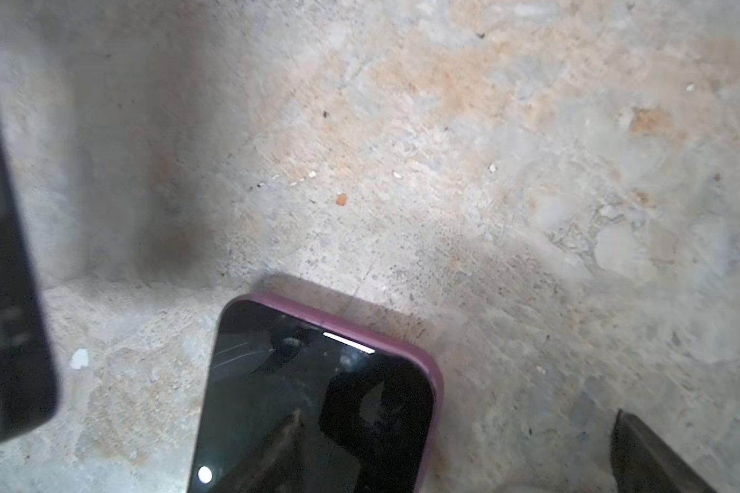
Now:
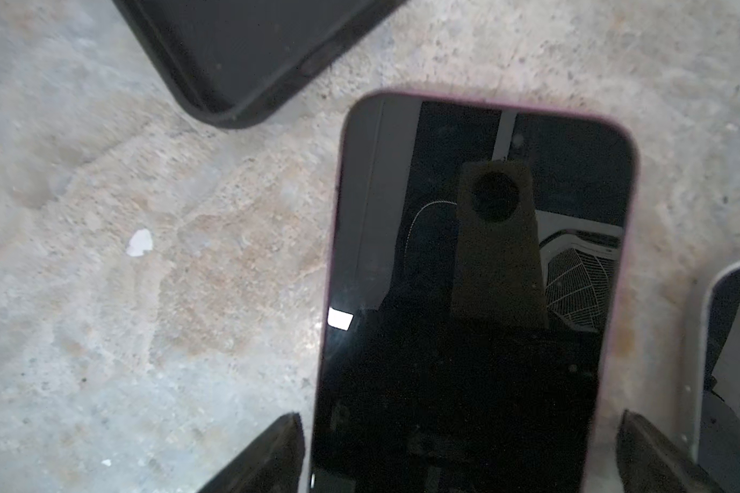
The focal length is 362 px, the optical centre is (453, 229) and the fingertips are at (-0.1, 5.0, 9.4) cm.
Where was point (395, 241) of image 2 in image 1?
[248, 418]
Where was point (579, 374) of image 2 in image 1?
out of view
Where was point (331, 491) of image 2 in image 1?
out of view
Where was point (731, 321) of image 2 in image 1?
out of view
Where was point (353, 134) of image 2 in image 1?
[226, 323]
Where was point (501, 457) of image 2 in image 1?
out of view
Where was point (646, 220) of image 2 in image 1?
[463, 433]
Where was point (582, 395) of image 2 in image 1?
out of view
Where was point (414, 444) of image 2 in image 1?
out of view
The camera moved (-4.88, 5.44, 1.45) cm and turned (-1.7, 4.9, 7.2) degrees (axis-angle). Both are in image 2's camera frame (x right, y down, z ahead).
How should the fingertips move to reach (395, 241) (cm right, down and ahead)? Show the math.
Same point in image 1: (248, 418)
Lens distortion: small
With the camera's turn undone = (248, 418) rotated by (1.7, -4.9, -7.2) degrees = (235, 441)
Disparity in y = 441 − 241 = 200 px
Pixels from centre = 441 − 229 = 212 px
Depth = (focal length × move down − pixels from centre × move ahead) / disparity = (362 × 5.44 − 212 × 1.45) / 200 = (1969.28 − 307.4) / 200 = 1661.88 / 200 = 8.3 cm
Right of the camera = (x − centre x) × depth / focal length = (395 − 453) × 8.3 / 362 = -1.3 cm
Down from the camera = (y − centre y) × depth / focal length = (241 − 229) × 8.3 / 362 = 0.3 cm
Offset = (right, down, depth) − fingertips = (-1.3, 0.3, 8.3) − (-0.1, 5.0, 9.4) = (-1.2, -4.7, -1.1) cm
Between the fingers? no
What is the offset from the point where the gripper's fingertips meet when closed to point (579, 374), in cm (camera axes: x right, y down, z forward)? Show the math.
Same point in image 1: out of view, so can't triangulate
Depth ≈ 8.8 cm
Right of the camera ≈ 3.1 cm
Down from the camera ≈ 3.3 cm
Offset = (right, down, depth) − fingertips = (3.1, 3.3, 8.8) − (-0.1, 5.0, 9.4) = (3.2, -1.7, -0.6) cm
Between the fingers? no
